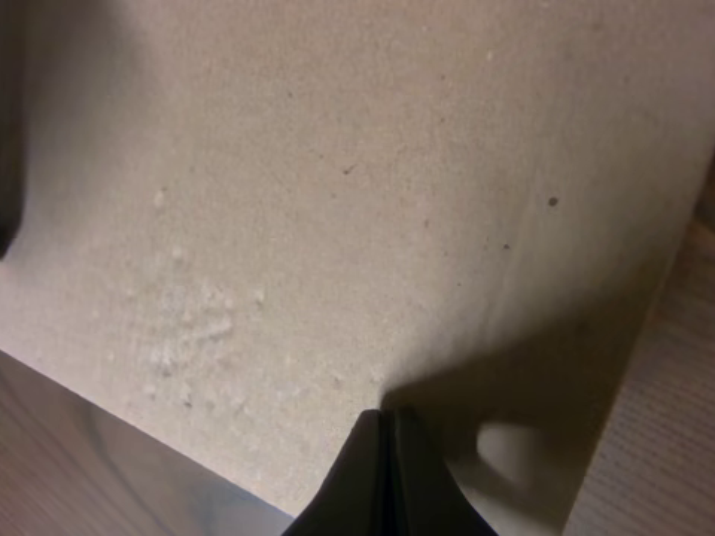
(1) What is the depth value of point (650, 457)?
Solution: 16.8 centimetres.
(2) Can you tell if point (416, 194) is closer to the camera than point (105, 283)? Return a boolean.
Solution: True
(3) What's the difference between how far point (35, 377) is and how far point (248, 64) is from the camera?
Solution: 20.9 centimetres.
